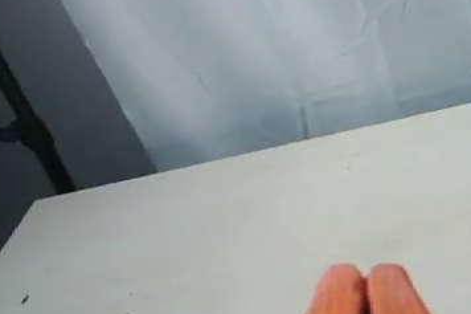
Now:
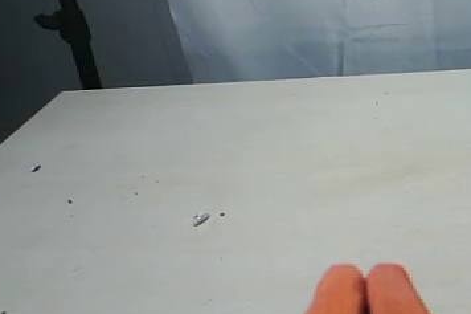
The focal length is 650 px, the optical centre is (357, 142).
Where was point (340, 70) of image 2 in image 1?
[306, 134]
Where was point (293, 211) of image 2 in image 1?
[284, 312]
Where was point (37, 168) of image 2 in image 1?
[26, 299]
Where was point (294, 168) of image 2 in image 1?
[279, 260]
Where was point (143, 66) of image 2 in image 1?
[113, 159]
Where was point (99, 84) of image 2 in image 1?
[72, 185]
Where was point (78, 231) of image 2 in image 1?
out of view
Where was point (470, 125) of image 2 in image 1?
[443, 181]
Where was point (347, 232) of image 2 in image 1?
out of view
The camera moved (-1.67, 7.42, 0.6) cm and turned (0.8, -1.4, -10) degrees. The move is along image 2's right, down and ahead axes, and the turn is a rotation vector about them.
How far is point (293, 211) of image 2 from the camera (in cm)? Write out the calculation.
In image 1: (284, 312)
Lens distortion: small
Corrected for the turn = (284, 312) rotated by (-0.8, 1.4, 10) degrees = (271, 307)
Disparity in y = 307 - 211 = 96 px
Pixels from centre = 307 - 142 = 165 px
Depth = (focal length · move down - pixels from centre · move ahead) / disparity = (650 · 7.42 - 165 · 0.6) / 96 = (4823 - 99) / 96 = 4724 / 96 = 49.2 cm
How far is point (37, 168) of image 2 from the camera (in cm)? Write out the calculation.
In image 1: (26, 299)
Lens distortion: small
Corrected for the turn = (26, 299) rotated by (-0.8, 1.4, 10) degrees = (22, 249)
Disparity in y = 249 - 168 = 81 px
Pixels from centre = 249 - 142 = 107 px
Depth = (focal length · move down - pixels from centre · move ahead) / disparity = (650 · 7.42 - 107 · 0.6) / 81 = (4823 - 64.2) / 81 = 4758.8 / 81 = 58.8 cm
